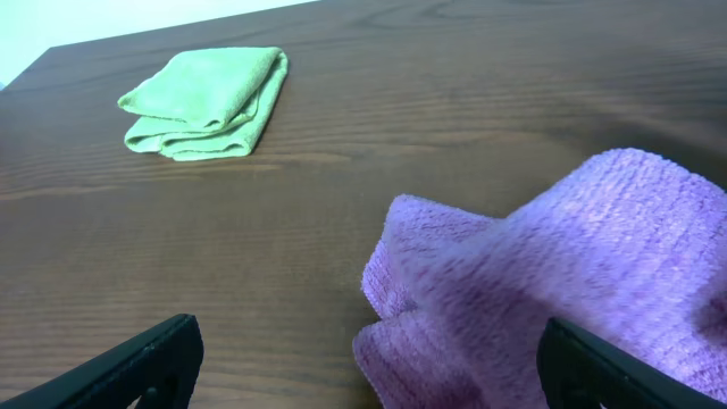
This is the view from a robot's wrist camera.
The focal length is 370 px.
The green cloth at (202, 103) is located 33.0 cm from the end effector's fingertips.
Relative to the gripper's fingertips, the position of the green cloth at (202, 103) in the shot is higher.
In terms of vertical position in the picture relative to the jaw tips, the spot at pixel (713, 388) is further down.
